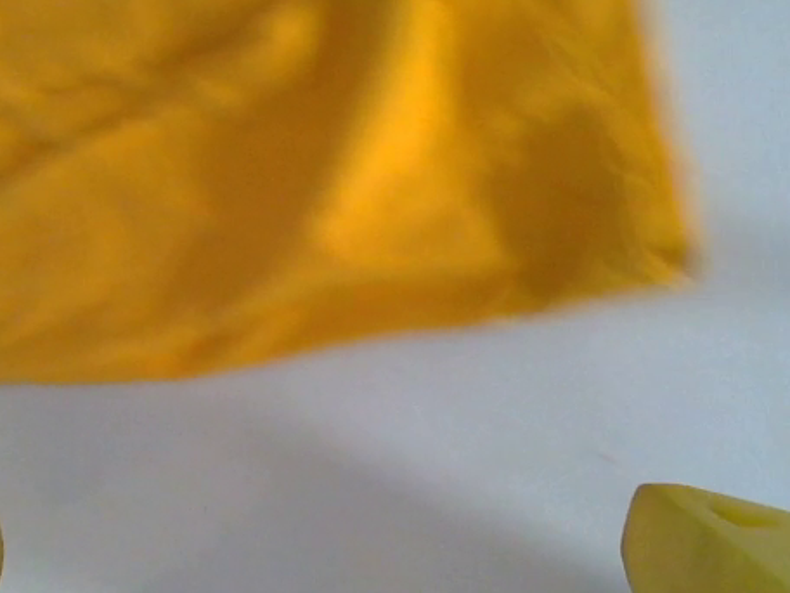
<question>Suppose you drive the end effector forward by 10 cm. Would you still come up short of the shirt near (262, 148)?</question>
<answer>yep</answer>
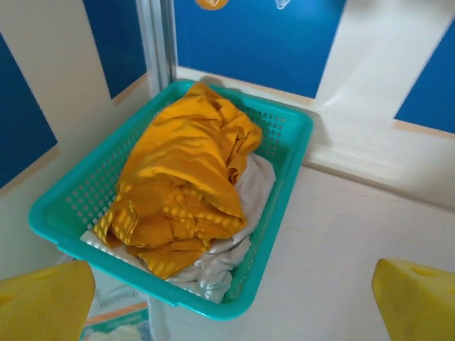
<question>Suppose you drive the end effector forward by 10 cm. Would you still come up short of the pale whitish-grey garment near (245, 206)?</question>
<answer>yep</answer>
